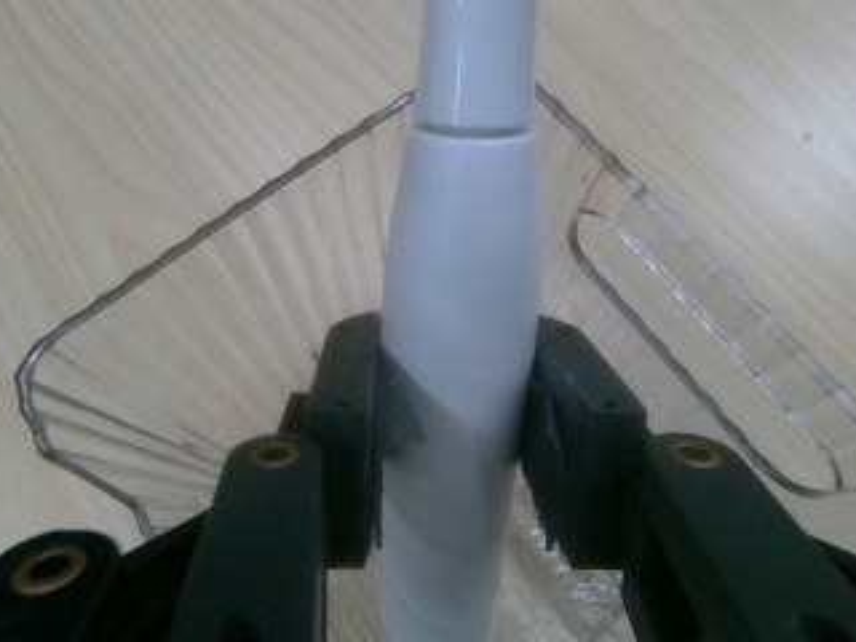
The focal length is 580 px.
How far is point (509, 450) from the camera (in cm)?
9.3
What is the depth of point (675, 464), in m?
0.067
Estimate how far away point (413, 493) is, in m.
0.094
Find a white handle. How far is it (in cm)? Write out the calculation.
Position in the image: (458, 268)
Opposite edges: (384, 317), (536, 324)
Apparent size = √((536 − 384)² + (324 − 317)²) = 152 px
True size ≈ 2.3 cm
Depth = focal length × true size ÷ apparent size = 580 × 2.3 ÷ 152 = 8.8 cm
